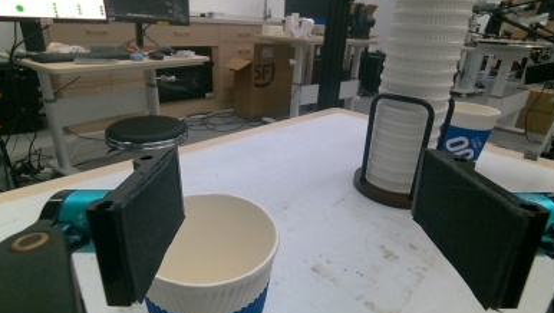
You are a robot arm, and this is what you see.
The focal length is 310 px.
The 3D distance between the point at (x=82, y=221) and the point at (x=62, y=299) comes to three centimetres.
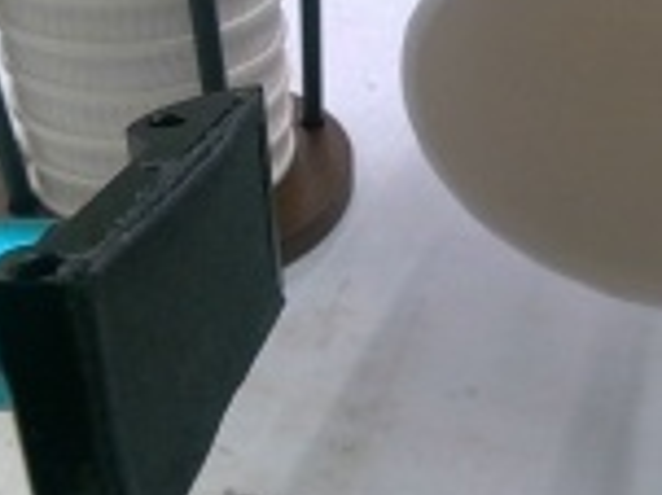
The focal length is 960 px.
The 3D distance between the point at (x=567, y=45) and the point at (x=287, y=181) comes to twenty centimetres.
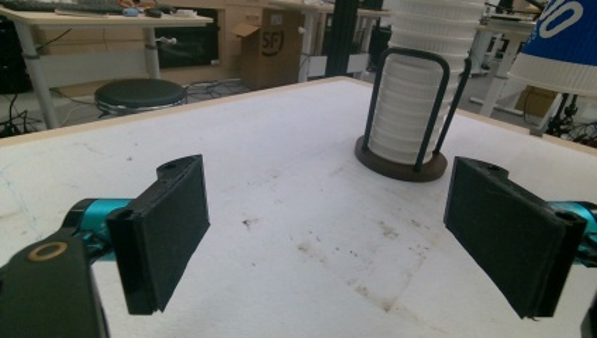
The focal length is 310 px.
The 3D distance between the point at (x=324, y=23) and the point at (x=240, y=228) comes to two hundred forty-one centimetres.
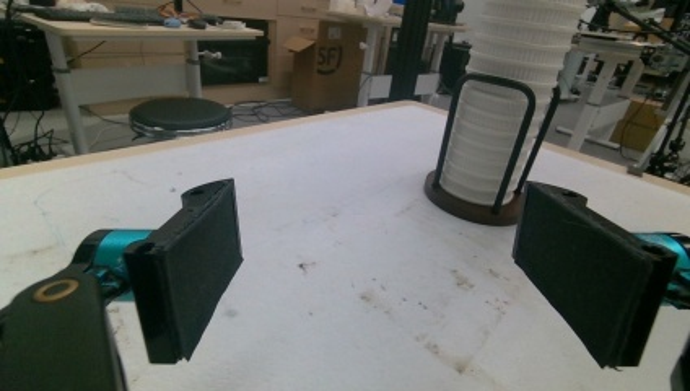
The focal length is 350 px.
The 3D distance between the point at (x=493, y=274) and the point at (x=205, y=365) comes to twenty-one centimetres.
